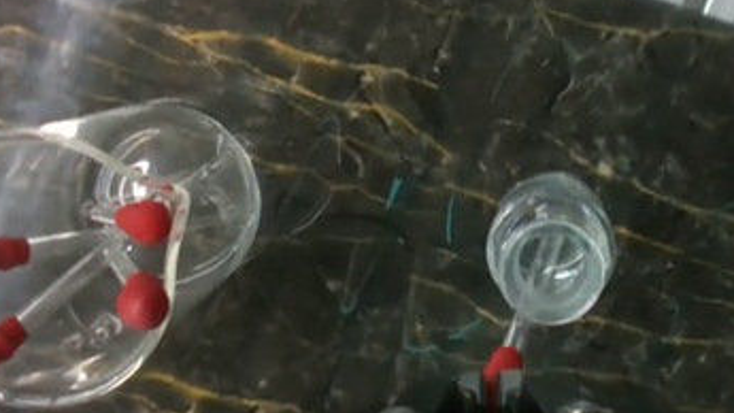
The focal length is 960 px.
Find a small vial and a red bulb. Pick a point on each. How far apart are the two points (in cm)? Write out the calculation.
Small vial: pixel (549, 243), depth ≈ 31.4 cm
Red bulb: pixel (143, 301), depth ≈ 26.6 cm
Gap across the image ≈ 11.5 cm
Depth gap = 31.4 − 26.6 = 4.8 cm
Straight-line distance = √(gap across the image² + depth gap²) = √(11.5² + 4.8²) = 12.5 cm
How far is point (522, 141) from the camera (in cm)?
38.4
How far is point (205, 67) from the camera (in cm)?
38.4
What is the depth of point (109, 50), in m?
0.39
